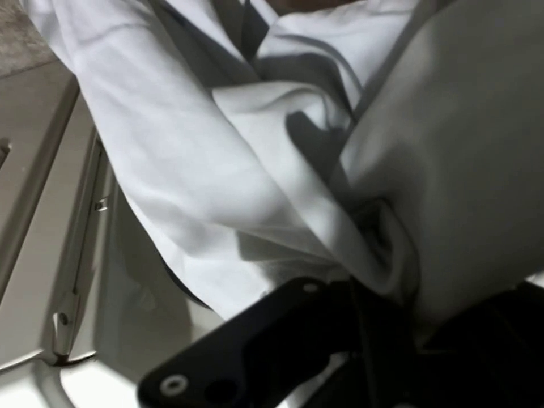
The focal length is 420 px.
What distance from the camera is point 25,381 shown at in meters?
0.295

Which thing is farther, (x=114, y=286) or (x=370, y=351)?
(x=114, y=286)

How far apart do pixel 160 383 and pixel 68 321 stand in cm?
29.7

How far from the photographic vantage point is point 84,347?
0.327 m

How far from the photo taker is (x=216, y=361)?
92mm

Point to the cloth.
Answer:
[185, 164]

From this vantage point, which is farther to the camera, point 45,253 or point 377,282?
point 45,253

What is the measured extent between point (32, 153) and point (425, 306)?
60.7cm

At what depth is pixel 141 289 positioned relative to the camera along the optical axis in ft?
1.391

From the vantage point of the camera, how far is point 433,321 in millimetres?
110

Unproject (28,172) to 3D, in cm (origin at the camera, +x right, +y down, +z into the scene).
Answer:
(-29.9, -3.9, 54.3)

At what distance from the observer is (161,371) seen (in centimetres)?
9.1

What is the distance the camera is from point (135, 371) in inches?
13.20

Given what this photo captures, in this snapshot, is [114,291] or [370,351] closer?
[370,351]

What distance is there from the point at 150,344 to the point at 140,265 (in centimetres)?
10.8

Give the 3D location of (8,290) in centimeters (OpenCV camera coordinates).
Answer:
(-22.1, 7.4, 37.2)

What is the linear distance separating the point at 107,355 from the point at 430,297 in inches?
11.35

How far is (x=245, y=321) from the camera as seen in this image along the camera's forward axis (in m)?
0.106
